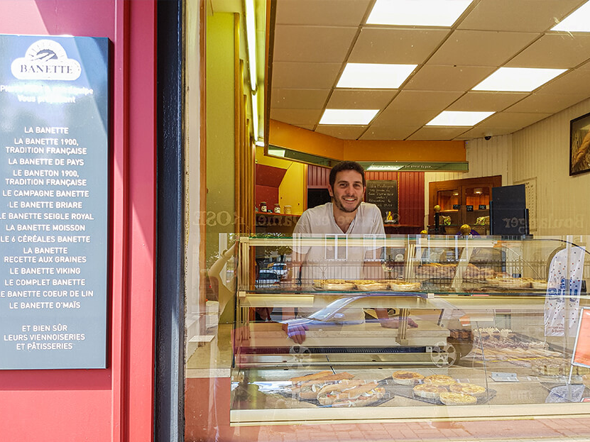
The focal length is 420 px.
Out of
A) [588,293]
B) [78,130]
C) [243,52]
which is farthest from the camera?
[588,293]

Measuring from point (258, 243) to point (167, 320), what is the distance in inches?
35.1

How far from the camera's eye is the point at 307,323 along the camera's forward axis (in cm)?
215

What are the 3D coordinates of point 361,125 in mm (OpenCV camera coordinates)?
(435, -633, 2772)

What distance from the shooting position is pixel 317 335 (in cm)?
215

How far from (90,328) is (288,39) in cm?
216

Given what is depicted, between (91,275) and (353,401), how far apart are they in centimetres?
106

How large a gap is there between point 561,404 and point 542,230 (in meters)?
1.17

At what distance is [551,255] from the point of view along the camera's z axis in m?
2.48

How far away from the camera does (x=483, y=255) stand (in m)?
2.51

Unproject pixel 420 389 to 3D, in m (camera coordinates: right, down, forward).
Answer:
(0.51, 0.69, 1.71)

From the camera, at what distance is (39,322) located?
123 centimetres

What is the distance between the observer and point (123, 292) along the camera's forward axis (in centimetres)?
126

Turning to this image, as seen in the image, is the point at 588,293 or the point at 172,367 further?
the point at 588,293

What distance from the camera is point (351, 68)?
2.79m

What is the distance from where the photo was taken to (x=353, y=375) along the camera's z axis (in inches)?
73.5

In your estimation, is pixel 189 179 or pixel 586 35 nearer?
pixel 189 179

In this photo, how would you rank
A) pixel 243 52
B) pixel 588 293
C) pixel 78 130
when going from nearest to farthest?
pixel 78 130
pixel 243 52
pixel 588 293

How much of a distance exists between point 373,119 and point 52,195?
81.9 inches

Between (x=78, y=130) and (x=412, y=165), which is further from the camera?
(x=412, y=165)

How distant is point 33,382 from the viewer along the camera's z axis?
124 centimetres

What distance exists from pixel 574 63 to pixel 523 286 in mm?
1383

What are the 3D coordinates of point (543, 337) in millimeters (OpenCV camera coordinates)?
(1339, 627, 2280)
